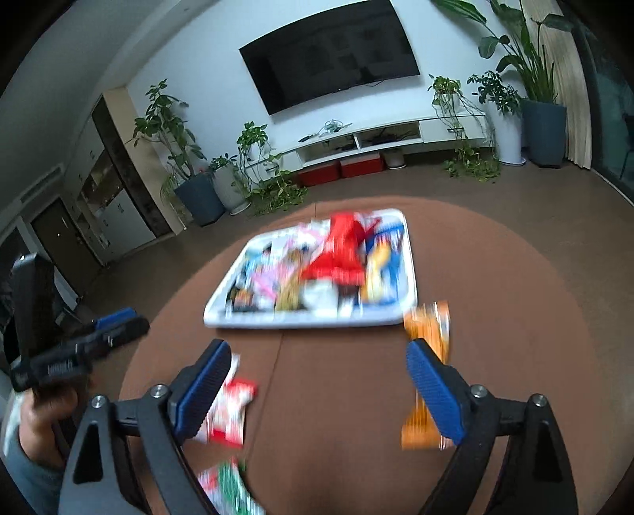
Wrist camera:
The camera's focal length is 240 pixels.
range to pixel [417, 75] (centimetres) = 130.0
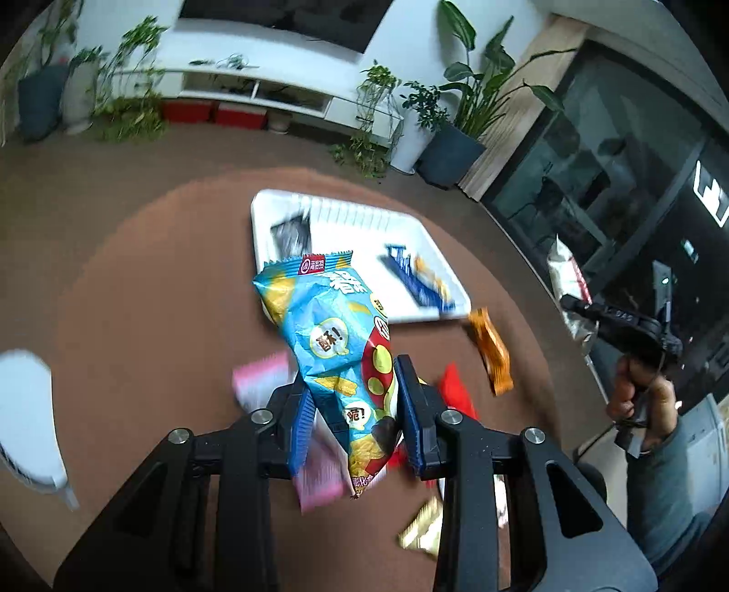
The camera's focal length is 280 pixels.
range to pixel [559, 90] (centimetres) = 160.5
